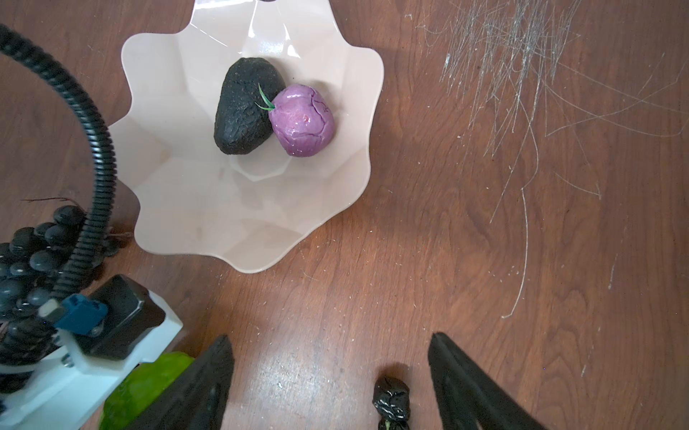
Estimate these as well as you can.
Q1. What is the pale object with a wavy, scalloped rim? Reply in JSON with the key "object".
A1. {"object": "bowl"}

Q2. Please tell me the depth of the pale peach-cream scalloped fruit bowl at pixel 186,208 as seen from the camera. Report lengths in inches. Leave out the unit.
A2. 9.2

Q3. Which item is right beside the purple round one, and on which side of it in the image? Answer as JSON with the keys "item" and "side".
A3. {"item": "dark avocado-like object", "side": "left"}

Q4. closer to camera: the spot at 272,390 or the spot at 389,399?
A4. spot at 389,399

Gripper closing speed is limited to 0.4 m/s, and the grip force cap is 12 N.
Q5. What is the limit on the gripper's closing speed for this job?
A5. The gripper's closing speed is limited to 0.4 m/s.

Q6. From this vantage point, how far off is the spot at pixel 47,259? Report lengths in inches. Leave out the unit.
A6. 8.7

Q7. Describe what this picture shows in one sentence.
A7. A robot gripper is over a brown wood-grain surface with a pale scalloped bowl holding a dark avocado-like item and a purple round item, with dark grapes at the left and loose clear strands at the top right.

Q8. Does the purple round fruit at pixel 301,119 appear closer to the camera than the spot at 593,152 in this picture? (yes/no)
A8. yes

